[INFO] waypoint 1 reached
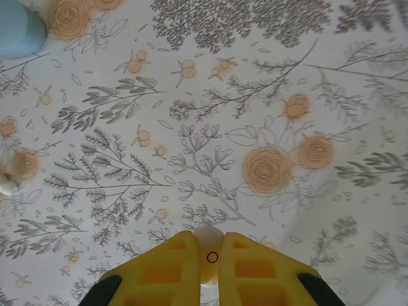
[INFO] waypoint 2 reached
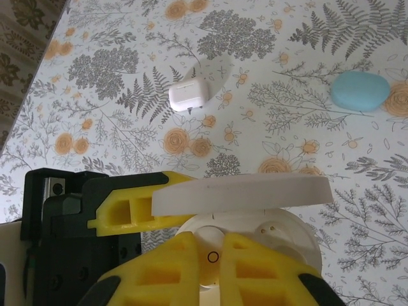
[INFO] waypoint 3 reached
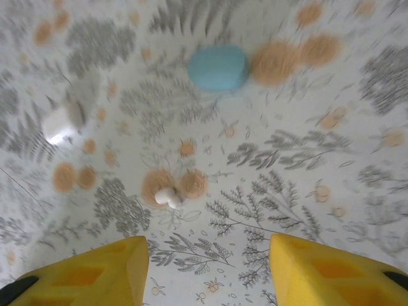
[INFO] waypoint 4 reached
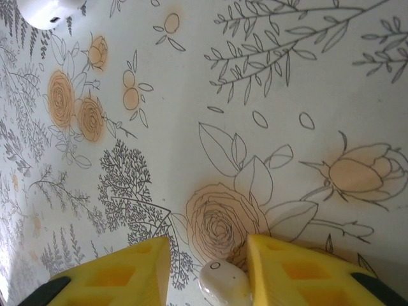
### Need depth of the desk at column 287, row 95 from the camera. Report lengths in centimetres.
From the viewpoint of this photo, the desk at column 287, row 95 is 8.0 cm away.

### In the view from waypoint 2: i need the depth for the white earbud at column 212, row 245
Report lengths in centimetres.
The distance between the camera and the white earbud at column 212, row 245 comes out to 9.0 cm.

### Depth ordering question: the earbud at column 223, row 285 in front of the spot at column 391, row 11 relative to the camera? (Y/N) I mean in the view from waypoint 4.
N

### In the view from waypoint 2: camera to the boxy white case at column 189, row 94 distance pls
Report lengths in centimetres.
The camera is separated from the boxy white case at column 189, row 94 by 35.6 cm.

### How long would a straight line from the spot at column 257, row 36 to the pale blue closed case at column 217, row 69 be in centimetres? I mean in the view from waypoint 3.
The distance separating the spot at column 257, row 36 and the pale blue closed case at column 217, row 69 is roughly 6.0 cm.

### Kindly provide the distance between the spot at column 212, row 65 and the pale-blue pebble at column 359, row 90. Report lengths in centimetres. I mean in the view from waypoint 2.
The real-world distance between the spot at column 212, row 65 and the pale-blue pebble at column 359, row 90 is approximately 20.3 cm.

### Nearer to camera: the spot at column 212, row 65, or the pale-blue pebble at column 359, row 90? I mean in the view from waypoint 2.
Of the spot at column 212, row 65 and the pale-blue pebble at column 359, row 90, the shallower in depth is the pale-blue pebble at column 359, row 90.

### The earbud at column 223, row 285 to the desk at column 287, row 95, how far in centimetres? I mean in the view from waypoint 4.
distance from the earbud at column 223, row 285 to the desk at column 287, row 95 is roughly 6.8 cm

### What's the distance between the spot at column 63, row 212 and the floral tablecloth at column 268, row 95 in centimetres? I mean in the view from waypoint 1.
The 3D distance between the spot at column 63, row 212 and the floral tablecloth at column 268, row 95 comes to 21.1 cm.

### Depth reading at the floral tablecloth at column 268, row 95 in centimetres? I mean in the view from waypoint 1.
Seen from the camera, the floral tablecloth at column 268, row 95 lies at a depth of 20.0 cm.

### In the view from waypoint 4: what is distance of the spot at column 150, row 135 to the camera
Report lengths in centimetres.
From where the picture was taken, the spot at column 150, row 135 is about 12.1 cm away.

